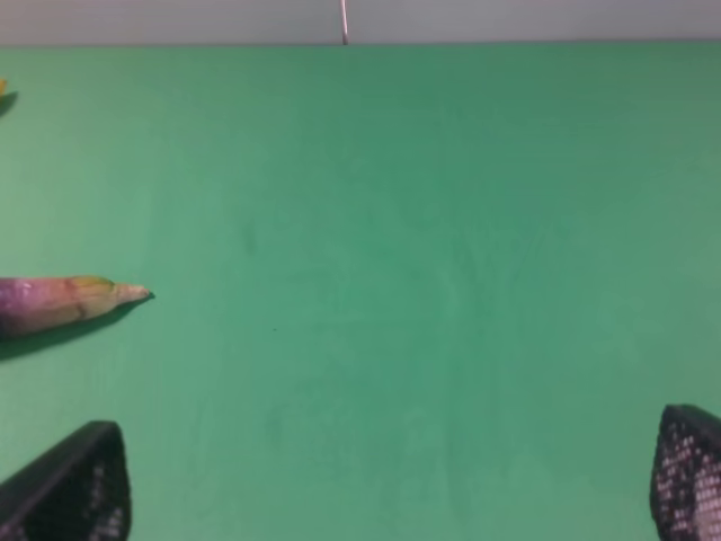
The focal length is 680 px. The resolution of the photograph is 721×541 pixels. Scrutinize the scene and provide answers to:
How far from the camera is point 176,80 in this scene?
0.64 m

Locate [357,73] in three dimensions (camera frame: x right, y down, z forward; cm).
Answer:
(-0.4, -18.2, 63.2)

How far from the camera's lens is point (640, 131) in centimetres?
56.5

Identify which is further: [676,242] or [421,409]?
[676,242]

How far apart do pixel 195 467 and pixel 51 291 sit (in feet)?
0.49

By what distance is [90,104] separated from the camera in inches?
24.28

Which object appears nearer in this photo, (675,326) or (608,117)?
(675,326)

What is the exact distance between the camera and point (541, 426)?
1.296 feet

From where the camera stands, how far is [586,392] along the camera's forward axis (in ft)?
1.34

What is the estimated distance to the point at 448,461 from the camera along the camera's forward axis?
0.38m

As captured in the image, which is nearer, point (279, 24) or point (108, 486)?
point (108, 486)

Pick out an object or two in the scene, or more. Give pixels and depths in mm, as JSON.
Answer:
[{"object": "eggplant", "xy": [68, 306], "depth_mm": 438}]

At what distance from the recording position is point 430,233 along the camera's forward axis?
1.626 feet

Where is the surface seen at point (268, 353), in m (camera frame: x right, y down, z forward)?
(-0.059, 0.052, 0.434)

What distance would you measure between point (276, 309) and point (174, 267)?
0.09m

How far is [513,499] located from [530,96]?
364 millimetres

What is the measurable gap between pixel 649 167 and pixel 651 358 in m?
0.18

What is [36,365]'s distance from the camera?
0.44m
